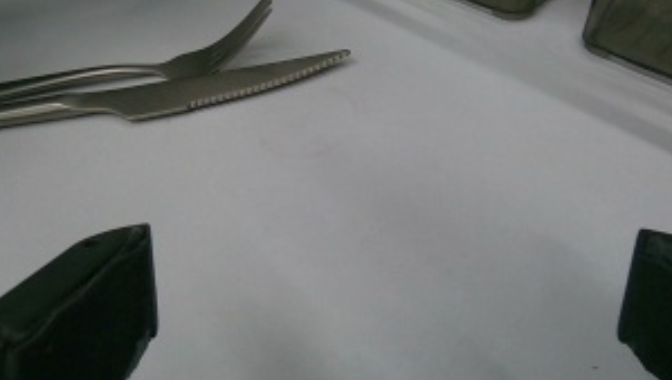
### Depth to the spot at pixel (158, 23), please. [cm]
Somewhere near 25.7 cm.

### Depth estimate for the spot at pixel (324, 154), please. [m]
I'd say 0.179 m.

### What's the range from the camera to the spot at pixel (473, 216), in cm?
Roughly 15.1 cm from the viewpoint.

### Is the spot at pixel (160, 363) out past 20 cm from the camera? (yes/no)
no

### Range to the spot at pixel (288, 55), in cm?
22.2 cm from the camera.

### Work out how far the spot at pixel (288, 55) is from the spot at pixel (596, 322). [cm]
About 16.2 cm, straight-line.

